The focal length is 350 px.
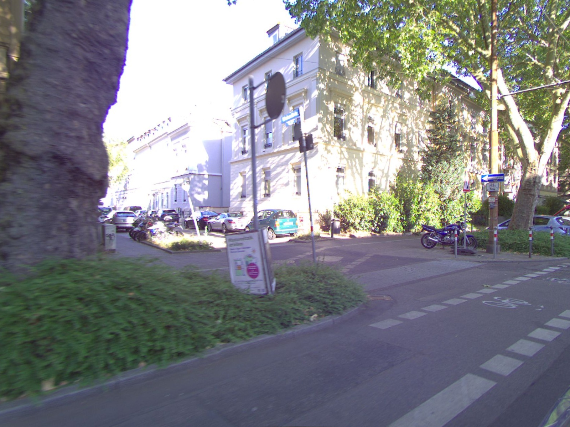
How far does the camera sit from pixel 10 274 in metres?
3.65

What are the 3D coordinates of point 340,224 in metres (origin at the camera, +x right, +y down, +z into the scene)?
(3.21, 0.61, 20.11)

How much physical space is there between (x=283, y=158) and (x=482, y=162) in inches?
974

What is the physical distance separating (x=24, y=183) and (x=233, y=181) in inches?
1069

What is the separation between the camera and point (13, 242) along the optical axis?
379cm

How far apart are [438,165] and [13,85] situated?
25.1 meters

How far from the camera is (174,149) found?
44.6 meters

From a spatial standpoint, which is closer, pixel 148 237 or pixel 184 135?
pixel 148 237

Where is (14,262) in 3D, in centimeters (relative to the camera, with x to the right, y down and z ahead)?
(-280, 49, 378)

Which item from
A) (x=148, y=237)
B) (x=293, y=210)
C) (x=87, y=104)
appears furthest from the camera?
(x=293, y=210)

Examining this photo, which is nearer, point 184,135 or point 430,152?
point 430,152

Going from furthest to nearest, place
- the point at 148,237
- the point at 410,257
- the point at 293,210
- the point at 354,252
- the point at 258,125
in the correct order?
1. the point at 293,210
2. the point at 148,237
3. the point at 354,252
4. the point at 410,257
5. the point at 258,125

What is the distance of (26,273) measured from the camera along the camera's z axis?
145 inches

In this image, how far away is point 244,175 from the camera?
29.5 m

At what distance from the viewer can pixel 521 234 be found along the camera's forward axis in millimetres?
13975

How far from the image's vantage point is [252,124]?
516cm

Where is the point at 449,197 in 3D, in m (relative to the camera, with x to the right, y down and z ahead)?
(11.47, -1.07, 24.27)

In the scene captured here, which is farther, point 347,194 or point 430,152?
point 430,152

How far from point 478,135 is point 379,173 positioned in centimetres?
1770

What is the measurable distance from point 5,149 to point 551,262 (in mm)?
13220

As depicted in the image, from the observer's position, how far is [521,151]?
15.7m

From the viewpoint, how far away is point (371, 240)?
16859 millimetres

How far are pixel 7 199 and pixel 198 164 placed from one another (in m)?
37.4
